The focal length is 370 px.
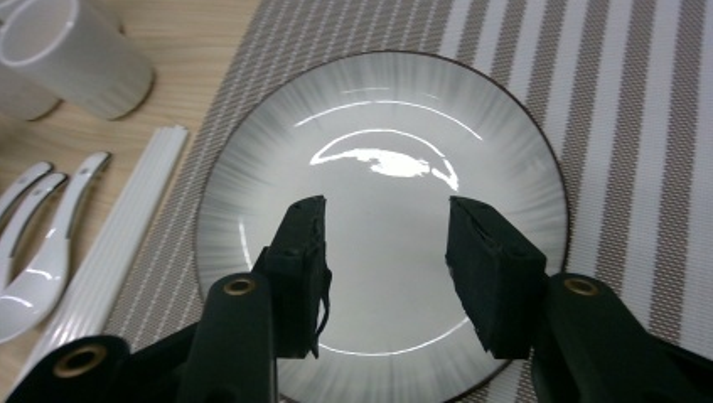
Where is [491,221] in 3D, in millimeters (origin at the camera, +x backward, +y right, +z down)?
(-83, 31, 5)

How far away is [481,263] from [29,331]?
297mm

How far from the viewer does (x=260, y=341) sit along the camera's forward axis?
0.055m

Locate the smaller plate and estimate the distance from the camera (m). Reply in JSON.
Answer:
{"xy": [381, 221], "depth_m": 0.202}

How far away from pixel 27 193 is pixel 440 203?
30.4 centimetres

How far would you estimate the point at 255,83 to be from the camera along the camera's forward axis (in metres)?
0.260

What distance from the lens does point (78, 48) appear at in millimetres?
228

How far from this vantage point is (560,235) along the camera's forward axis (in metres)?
0.150

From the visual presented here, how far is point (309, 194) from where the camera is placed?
21.4 centimetres

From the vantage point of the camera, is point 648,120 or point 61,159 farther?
point 61,159

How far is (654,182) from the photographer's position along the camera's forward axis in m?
0.174

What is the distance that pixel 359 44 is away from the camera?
248mm

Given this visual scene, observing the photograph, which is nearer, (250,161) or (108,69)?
(250,161)

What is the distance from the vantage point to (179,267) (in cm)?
22.5

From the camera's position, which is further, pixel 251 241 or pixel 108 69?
pixel 108 69

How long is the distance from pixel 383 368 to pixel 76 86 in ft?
0.865

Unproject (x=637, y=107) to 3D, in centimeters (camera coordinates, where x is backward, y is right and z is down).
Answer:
(-18.8, 14.6, -4.9)

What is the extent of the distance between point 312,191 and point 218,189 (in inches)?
2.07
